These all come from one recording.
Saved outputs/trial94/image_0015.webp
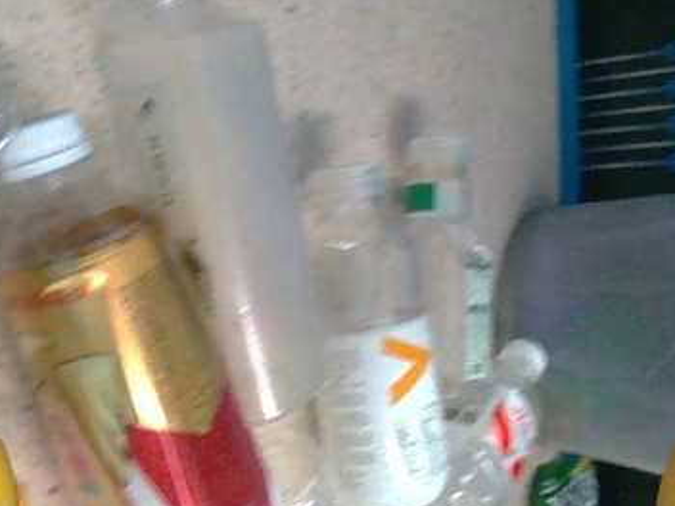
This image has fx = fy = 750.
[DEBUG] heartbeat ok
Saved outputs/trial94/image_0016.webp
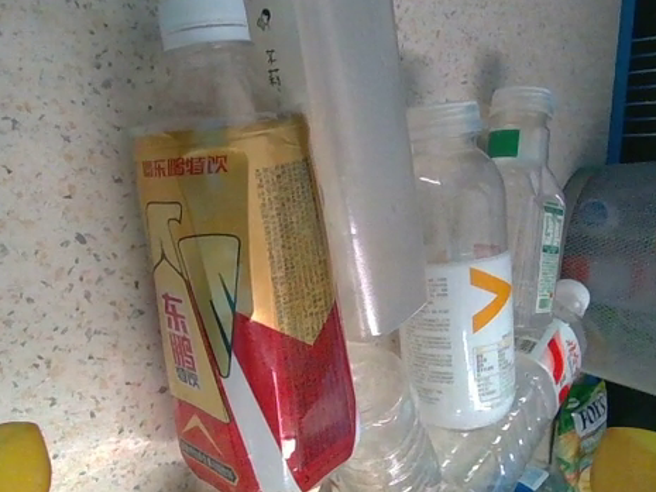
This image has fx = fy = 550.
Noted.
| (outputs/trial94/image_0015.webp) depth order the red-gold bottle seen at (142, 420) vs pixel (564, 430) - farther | pixel (564, 430) |
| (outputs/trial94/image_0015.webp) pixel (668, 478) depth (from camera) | 9.5 cm |
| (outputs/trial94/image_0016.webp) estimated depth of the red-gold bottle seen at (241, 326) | 18.3 cm |
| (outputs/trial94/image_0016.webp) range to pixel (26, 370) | 18.9 cm |
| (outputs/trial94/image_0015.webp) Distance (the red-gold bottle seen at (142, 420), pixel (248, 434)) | 5.1 cm |
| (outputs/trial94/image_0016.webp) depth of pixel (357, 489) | 28.2 cm |
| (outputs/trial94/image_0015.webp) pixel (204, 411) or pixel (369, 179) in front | pixel (204, 411) |
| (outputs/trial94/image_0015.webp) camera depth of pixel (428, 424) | 39.8 cm |
